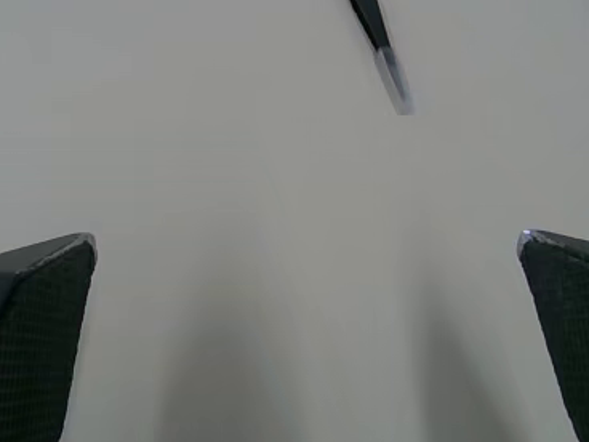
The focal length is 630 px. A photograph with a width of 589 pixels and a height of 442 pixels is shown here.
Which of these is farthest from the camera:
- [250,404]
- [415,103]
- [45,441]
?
[415,103]

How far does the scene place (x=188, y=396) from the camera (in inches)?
4.55

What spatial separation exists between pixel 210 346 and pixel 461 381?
48 mm

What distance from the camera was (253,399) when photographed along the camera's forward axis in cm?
11.7

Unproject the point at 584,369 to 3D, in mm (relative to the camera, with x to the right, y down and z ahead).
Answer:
(38, 20, 87)

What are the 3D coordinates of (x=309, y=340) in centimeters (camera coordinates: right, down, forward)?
(0.3, 2.3, 12.5)

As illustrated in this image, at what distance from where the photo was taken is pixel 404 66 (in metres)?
0.175

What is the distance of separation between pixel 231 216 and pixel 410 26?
87 millimetres

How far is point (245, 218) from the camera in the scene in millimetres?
141

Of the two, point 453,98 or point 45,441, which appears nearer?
point 45,441

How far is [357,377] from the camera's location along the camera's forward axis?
12.1cm

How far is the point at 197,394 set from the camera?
0.116 m

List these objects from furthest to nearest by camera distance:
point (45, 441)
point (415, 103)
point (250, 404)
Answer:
1. point (415, 103)
2. point (250, 404)
3. point (45, 441)

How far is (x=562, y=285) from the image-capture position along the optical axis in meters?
0.091

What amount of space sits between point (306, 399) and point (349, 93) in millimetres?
84

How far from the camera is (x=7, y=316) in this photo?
0.067m

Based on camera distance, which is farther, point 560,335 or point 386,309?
point 386,309

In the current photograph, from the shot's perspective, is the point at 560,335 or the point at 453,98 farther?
the point at 453,98

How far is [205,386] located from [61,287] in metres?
0.042

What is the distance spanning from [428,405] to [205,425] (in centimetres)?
4.1

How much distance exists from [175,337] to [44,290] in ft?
0.155

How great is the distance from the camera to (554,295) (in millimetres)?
93

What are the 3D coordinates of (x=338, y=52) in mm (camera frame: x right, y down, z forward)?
(12, -48, 178)
